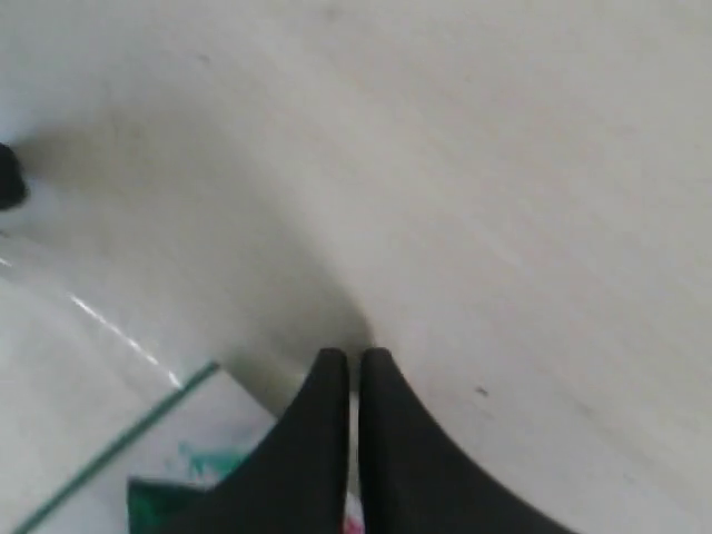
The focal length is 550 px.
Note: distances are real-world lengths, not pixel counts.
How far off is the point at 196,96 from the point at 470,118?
6.0 cm

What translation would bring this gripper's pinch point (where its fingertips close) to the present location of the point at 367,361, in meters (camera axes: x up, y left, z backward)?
(0.009, -0.003, 0.011)

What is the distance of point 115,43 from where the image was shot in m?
0.127

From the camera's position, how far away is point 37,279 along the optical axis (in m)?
0.149

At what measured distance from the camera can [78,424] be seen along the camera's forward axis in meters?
0.155

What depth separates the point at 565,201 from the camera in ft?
0.333

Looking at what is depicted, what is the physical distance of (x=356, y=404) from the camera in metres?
0.109

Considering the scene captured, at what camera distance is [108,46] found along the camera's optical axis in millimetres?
128

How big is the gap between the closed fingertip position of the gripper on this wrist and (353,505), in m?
0.032

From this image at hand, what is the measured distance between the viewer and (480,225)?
0.353 ft

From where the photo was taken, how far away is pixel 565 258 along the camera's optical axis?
10.4cm

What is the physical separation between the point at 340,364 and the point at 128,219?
66 millimetres

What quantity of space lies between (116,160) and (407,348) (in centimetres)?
8.2

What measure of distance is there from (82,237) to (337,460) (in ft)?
0.316

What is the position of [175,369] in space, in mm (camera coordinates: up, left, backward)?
(-32, 45, -139)

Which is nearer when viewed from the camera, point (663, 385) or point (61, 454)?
point (663, 385)

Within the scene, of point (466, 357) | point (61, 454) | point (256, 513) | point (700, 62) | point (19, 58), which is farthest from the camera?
point (61, 454)

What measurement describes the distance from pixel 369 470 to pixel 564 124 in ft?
0.221

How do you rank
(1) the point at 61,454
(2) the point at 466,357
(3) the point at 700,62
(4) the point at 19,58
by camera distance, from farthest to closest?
(1) the point at 61,454, (4) the point at 19,58, (2) the point at 466,357, (3) the point at 700,62

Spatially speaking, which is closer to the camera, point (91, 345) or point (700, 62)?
point (700, 62)

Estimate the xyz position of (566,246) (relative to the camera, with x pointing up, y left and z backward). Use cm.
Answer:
(0.0, -4.0, -10.3)

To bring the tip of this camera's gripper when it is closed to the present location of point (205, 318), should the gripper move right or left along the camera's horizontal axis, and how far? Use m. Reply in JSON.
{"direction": "left", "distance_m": 0.036}

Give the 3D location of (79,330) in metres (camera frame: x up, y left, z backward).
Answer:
(-0.023, 0.073, -0.147)

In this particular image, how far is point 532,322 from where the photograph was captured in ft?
0.357

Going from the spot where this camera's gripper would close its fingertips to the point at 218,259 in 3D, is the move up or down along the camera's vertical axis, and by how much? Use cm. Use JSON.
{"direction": "up", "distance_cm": 2.8}

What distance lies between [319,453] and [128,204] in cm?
8.5
